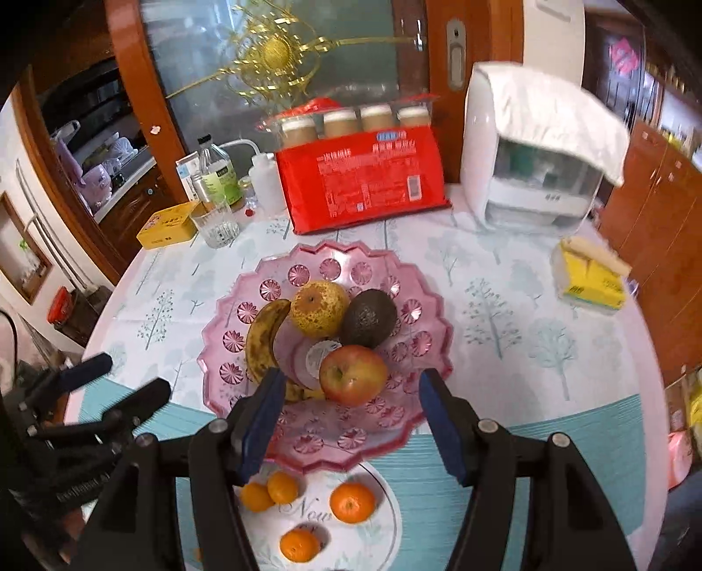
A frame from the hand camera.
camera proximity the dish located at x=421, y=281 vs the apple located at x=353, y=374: the apple
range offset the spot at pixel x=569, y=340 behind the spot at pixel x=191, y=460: 23.8 cm
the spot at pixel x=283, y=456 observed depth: 20.3 cm
